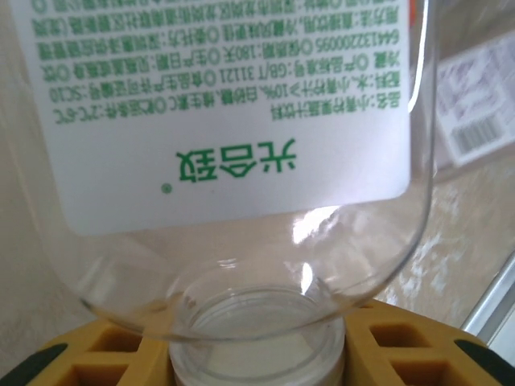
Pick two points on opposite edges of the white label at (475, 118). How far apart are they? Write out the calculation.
Actual size ≈ 6.0 cm
Edge pixels: (475, 48), (475, 159)
Size in the image = 159 - 48 = 111 px
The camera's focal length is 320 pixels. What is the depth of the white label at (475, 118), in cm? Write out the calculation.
Distance = focal length × actual size / size in the image = 320 × 6.0 / 111 = 17.3 cm
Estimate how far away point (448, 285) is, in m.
0.196
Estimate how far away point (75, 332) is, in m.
0.069
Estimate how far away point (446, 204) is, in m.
0.200
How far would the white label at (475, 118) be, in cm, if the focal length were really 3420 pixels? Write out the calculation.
Distance = focal length × actual size / size in the image = 3420 × 6.0 / 111 = 184.9 cm
